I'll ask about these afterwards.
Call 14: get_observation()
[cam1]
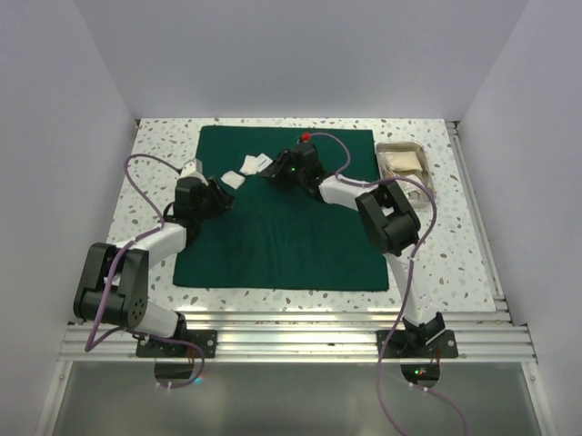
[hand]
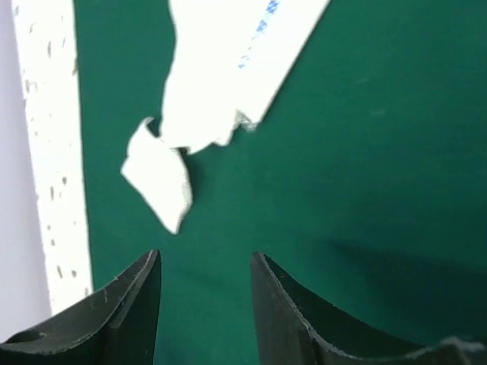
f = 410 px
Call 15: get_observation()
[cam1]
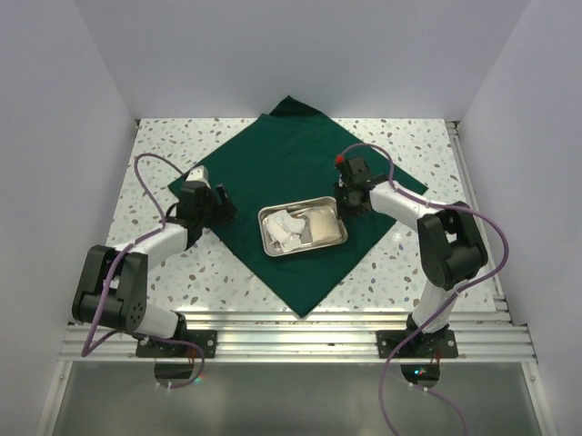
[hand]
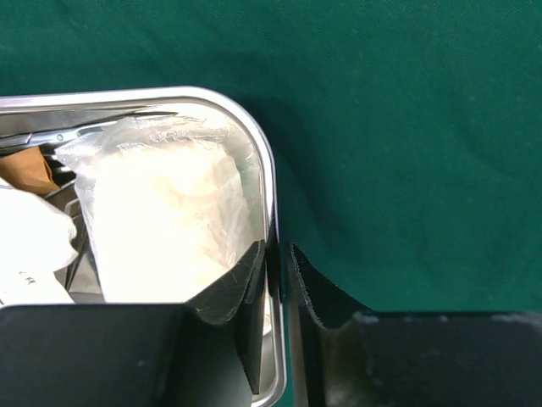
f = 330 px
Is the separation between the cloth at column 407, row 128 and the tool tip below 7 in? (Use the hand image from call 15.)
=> Yes.
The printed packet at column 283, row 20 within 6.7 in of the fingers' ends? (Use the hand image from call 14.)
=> Yes.
